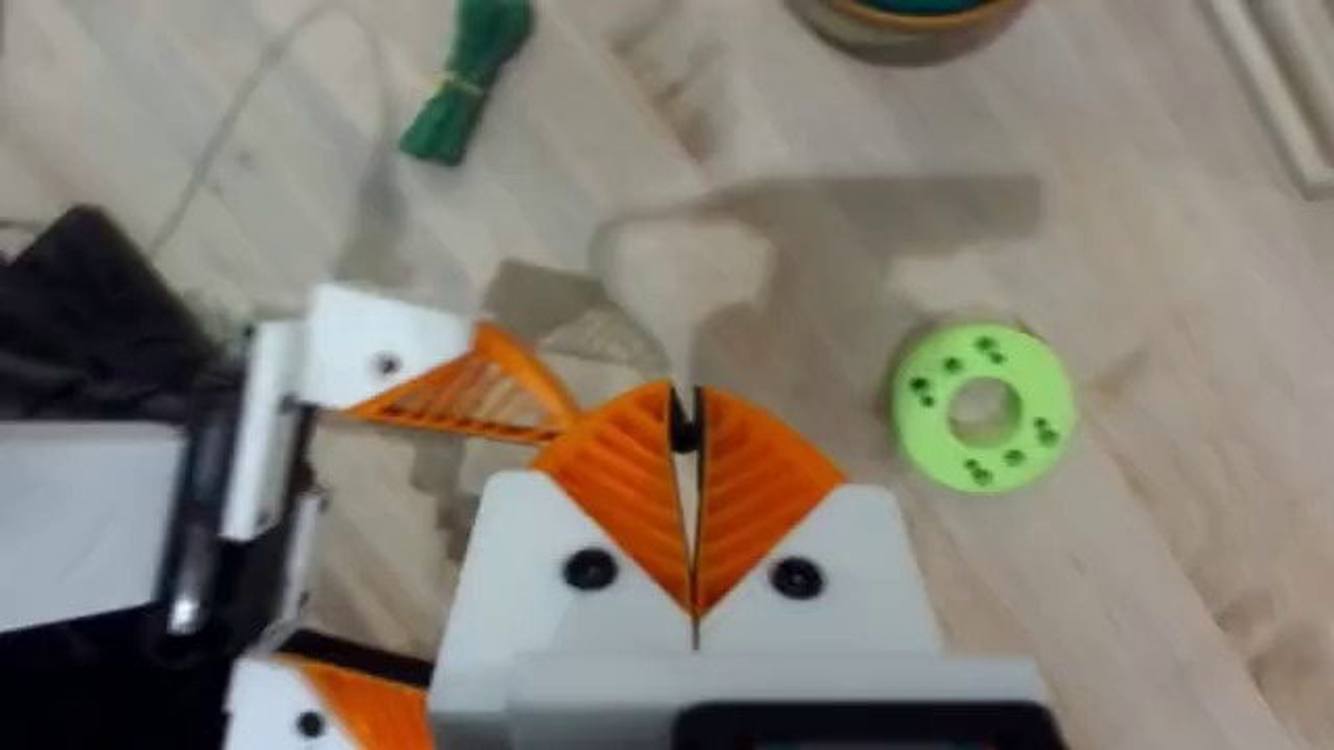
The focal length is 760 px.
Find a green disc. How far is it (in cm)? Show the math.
Position in the image: (989, 455)
Endpoints: (893, 408), (1074, 408)
Size in pixels = 1074 - 893 = 181 px
Real size ≈ 8.9 cm
Depth = focal length * real size / size in pixels = 760 * 8.9 / 181 = 37.4 cm
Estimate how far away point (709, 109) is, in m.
0.391
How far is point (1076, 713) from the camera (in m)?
0.434
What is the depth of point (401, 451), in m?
0.445
